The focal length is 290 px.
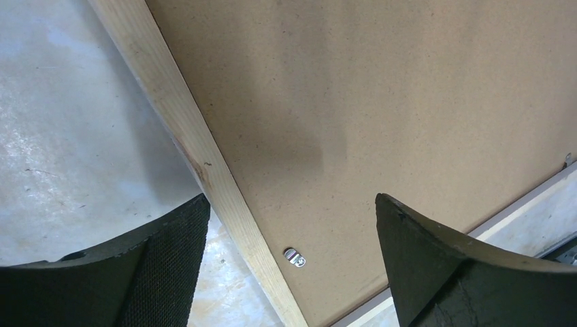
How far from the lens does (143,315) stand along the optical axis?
3.21 inches

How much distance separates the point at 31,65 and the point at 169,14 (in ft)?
0.169

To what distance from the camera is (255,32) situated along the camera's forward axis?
0.125 metres

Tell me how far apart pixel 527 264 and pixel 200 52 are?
0.125m

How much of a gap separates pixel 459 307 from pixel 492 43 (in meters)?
0.181

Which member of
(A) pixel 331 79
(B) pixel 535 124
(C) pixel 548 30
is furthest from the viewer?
(B) pixel 535 124

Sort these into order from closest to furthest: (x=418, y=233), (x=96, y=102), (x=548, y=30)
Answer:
(x=418, y=233) → (x=96, y=102) → (x=548, y=30)

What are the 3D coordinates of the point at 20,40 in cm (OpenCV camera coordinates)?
(-9.4, -4.2, 10.0)

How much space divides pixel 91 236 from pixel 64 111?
0.063 meters

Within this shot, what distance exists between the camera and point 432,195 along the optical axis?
0.237 meters

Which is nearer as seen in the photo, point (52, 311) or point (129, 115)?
point (52, 311)

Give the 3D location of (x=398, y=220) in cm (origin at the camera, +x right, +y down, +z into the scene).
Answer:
(4.1, 2.2, 11.6)

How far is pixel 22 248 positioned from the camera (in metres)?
0.131

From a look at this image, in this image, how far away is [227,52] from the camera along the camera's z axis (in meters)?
0.125

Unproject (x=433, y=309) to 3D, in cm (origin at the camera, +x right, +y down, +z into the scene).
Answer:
(4.2, 4.4, 8.8)

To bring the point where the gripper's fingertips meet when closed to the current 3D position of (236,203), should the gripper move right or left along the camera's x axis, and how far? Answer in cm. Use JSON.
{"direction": "left", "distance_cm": 3.0}

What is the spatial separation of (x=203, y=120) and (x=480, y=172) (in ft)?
0.781

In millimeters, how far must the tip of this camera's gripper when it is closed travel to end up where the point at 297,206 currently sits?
34

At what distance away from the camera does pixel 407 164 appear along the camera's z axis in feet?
0.678

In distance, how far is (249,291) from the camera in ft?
0.682

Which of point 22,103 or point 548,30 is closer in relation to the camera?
point 22,103

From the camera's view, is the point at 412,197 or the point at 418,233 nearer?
the point at 418,233

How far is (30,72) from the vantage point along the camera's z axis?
105 millimetres

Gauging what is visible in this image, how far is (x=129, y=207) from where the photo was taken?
0.144m

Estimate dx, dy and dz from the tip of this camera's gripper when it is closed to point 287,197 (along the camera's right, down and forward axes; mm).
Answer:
(-4, 1, 27)

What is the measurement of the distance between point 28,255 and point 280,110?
0.135 metres

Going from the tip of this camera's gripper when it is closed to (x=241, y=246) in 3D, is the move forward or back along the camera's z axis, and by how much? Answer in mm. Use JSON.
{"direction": "forward", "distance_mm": 24}
